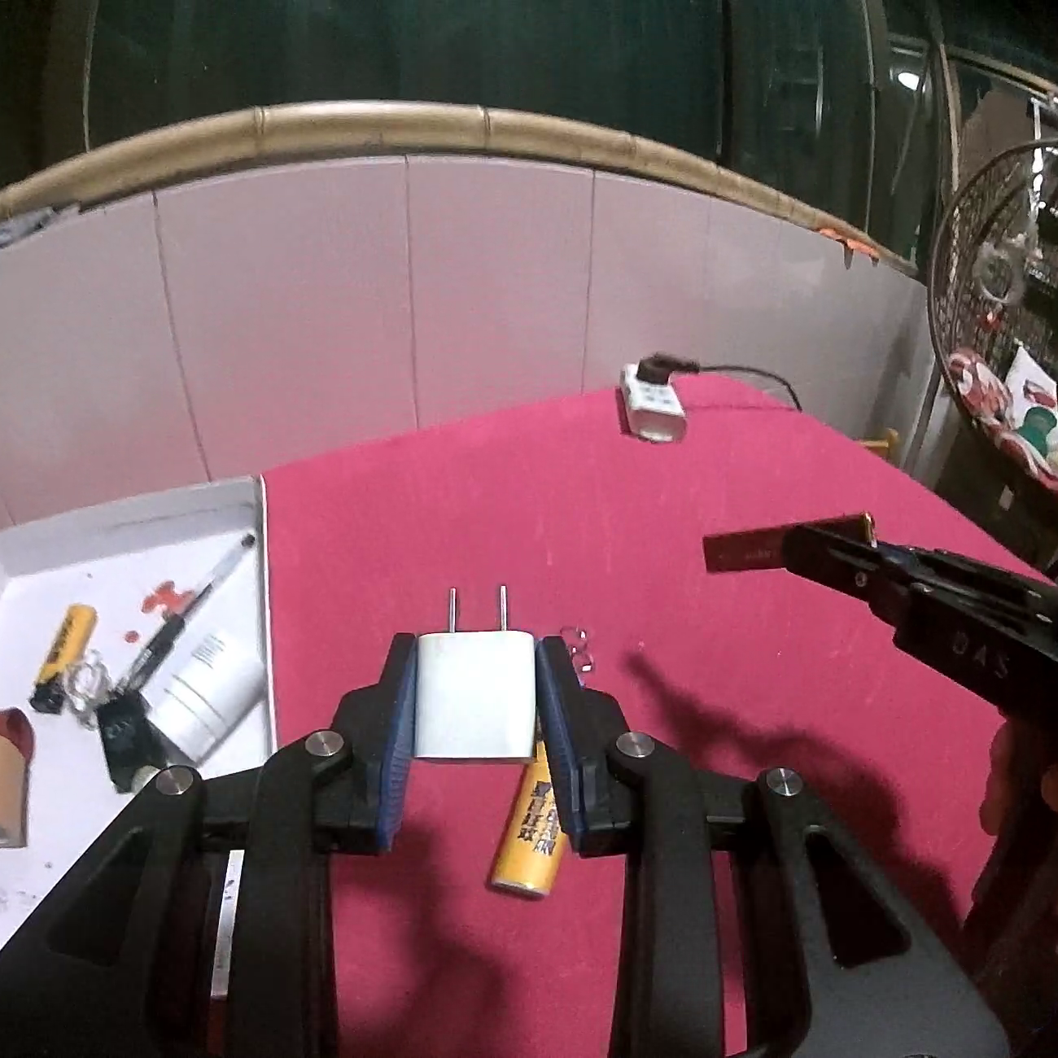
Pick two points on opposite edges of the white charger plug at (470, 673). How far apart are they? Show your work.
Actual span: about 2.5 cm
Opposite edges: (417, 673), (534, 673)
Span in the image = 534 - 417 = 117 px
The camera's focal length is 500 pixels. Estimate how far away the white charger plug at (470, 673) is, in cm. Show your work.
Distance = focal length * actual span / span in the image = 500 * 2.5 / 117 = 10.7 cm
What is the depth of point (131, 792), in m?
0.175
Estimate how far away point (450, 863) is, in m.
0.172
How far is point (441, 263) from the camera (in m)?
0.386
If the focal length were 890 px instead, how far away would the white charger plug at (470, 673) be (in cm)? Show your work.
Distance = focal length * actual span / span in the image = 890 * 2.5 / 117 = 19.0 cm
